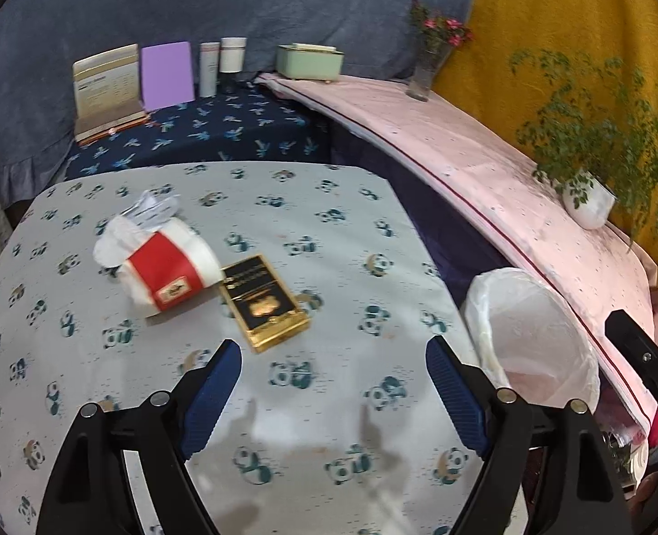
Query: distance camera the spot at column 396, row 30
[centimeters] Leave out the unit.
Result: 79.8
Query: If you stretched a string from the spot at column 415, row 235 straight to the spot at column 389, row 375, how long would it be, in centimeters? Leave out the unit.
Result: 21.2
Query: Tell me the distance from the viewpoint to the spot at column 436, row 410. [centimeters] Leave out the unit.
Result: 21.2
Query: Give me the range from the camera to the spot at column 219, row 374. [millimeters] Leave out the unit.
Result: 91
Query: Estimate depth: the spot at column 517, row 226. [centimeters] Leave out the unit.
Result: 37.9
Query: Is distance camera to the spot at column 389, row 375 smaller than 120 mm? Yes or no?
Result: no
